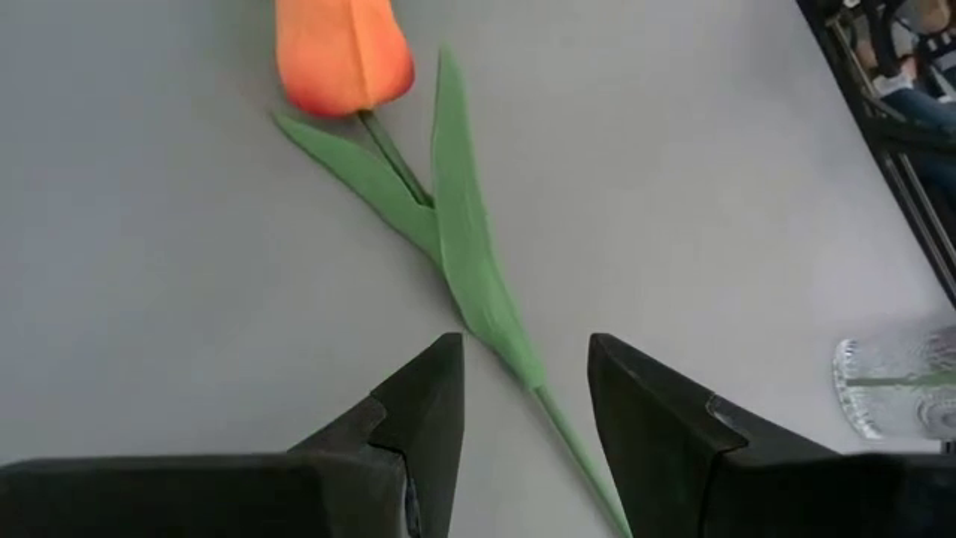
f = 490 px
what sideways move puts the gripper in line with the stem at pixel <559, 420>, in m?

0.017 m right

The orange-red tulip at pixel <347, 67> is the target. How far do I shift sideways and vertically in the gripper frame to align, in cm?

4.4 cm left / 6.3 cm up

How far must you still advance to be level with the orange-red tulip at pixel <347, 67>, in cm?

3.5 cm

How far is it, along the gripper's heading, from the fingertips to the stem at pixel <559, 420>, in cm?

4.4 cm

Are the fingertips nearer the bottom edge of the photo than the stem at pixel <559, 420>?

no

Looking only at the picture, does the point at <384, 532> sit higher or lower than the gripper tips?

lower

